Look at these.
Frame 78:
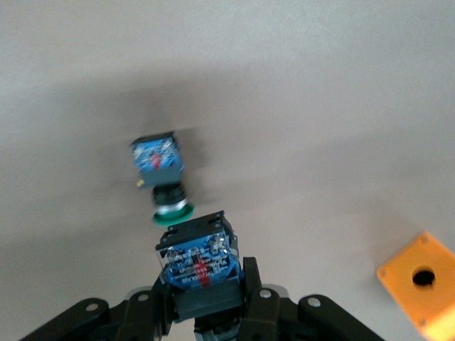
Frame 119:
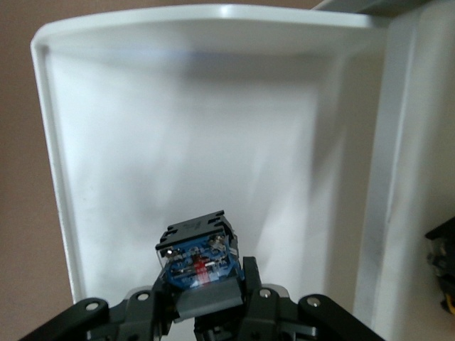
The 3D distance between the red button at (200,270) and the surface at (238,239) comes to 84 millimeters.
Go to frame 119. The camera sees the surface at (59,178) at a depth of 160 millimeters.
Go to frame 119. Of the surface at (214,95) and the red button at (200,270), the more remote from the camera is the surface at (214,95).
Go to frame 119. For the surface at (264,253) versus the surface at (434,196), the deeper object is the surface at (264,253).
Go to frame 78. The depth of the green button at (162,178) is 231 millimeters.
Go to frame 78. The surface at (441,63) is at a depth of 229 millimeters.
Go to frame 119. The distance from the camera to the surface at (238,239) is 210 millimeters.
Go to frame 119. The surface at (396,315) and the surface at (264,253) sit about 94 millimeters from each other.
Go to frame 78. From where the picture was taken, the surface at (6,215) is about 270 millimeters away.
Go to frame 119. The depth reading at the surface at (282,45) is 149 millimeters.
